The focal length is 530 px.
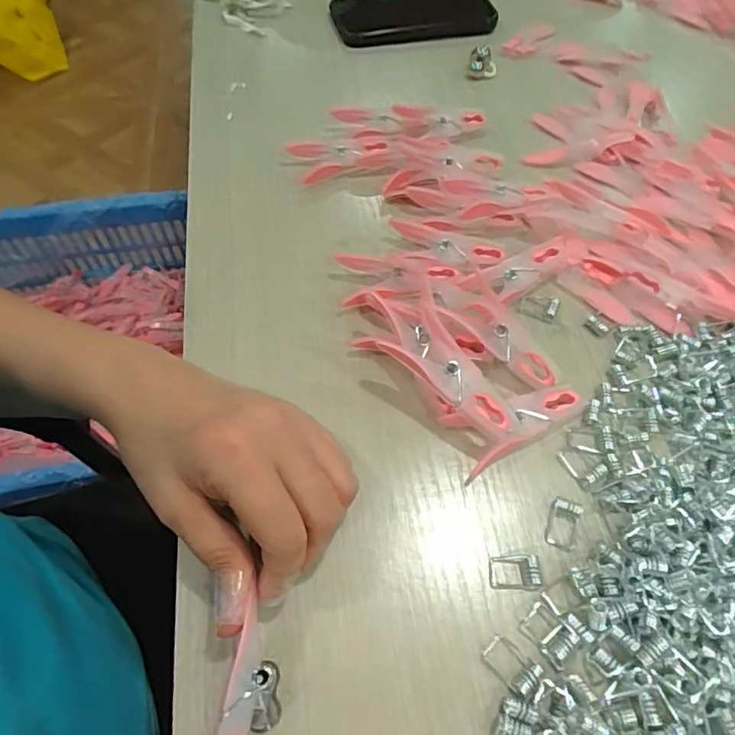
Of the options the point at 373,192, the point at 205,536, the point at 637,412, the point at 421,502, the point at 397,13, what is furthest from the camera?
the point at 397,13

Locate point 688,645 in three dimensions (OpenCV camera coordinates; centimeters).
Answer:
(13.7, 11.8, 22.7)

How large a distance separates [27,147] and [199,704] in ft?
5.000

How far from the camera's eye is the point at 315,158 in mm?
381

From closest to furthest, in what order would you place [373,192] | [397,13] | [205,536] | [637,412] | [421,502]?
[205,536], [421,502], [637,412], [373,192], [397,13]

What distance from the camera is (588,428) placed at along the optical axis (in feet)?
0.953

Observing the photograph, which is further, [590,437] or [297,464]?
[590,437]

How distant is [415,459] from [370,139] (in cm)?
24.1

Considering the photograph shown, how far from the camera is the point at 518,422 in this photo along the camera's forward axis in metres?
0.273

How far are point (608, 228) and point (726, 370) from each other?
117mm

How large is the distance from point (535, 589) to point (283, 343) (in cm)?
18.5

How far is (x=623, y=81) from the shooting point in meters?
0.473

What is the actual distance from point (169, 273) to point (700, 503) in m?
0.841

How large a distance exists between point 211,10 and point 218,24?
0.025 metres

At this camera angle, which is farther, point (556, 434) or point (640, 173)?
point (640, 173)

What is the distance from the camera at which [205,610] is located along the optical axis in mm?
234

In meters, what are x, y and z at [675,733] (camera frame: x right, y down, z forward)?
(0.123, 0.146, 0.212)

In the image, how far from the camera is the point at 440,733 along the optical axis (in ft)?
0.709

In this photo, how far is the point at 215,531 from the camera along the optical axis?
8.48 inches

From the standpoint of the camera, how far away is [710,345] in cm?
31.7

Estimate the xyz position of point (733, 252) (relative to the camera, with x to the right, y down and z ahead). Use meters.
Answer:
(0.241, -0.076, 0.352)

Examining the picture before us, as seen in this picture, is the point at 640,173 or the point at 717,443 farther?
the point at 640,173

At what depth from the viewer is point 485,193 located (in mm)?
357
